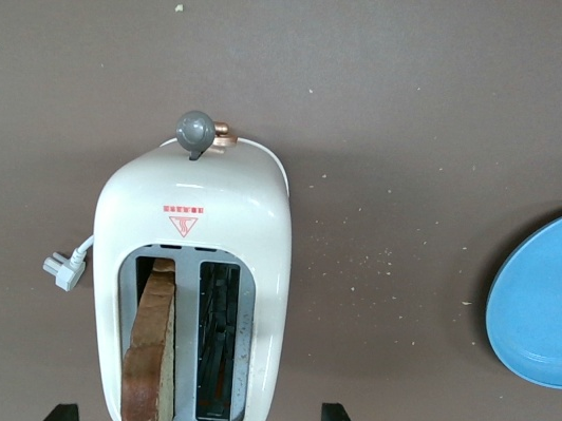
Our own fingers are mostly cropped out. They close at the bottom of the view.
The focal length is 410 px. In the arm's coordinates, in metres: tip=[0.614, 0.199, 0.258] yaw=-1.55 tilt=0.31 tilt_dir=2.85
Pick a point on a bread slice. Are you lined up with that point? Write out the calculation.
Bread slice: at (147, 387)
Going straight down, the gripper lands at: (229, 282)
Gap right in the picture ≈ -0.034 m
Gap up in the picture ≈ -0.021 m
Picture right, in the arm's axes = (cos(yaw), sin(yaw)) = (cos(-1.55), sin(-1.55)) = (0.021, -1.000)
Picture up, in the arm's axes = (-sin(yaw), cos(yaw)) = (1.000, 0.021)
Move = gap right × picture right + gap up × picture up = -0.034 × (0.021, -1.000) + (-0.021) × (1.000, 0.021) = (-0.022, 0.034) m
Goal = tip + move = (0.614, 0.199) + (-0.022, 0.034) = (0.592, 0.233) m
Distance to move = √((-0.022)² + 0.034²) = 0.040 m
Lined up (within 0.02 m)? 0.040 ≥ 0.02, so no
